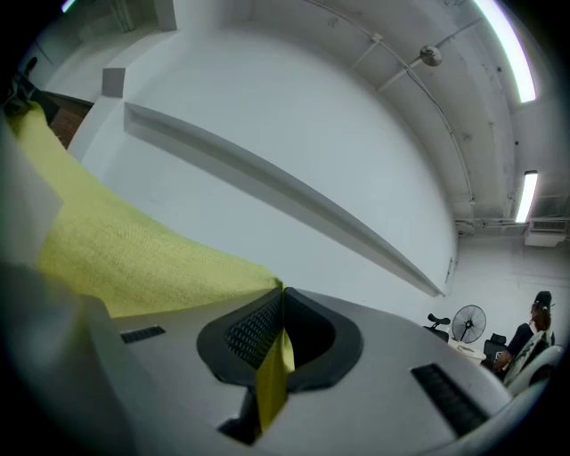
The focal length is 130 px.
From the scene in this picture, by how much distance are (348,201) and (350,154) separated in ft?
0.98

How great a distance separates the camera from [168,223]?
1.906 feet

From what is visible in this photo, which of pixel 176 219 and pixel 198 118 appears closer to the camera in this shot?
pixel 198 118

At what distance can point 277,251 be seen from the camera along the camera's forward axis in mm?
743

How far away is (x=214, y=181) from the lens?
647mm

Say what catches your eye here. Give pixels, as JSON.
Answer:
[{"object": "fan", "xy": [469, 321]}]

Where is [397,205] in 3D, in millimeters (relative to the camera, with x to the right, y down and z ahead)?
(848, -157, 845)

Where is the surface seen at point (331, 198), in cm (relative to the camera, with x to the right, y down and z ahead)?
(23.4, -14.3, 66.1)

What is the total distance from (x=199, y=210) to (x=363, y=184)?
0.95 metres

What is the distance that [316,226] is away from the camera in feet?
2.66

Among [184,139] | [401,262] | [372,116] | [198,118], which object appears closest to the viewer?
[198,118]

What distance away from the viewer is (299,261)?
779 mm

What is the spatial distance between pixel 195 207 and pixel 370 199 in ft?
3.29

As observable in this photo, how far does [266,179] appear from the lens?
72.6 centimetres

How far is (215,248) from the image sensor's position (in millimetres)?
653

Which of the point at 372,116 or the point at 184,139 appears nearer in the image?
the point at 184,139

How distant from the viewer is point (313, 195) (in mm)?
712

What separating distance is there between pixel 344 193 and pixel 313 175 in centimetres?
20.4
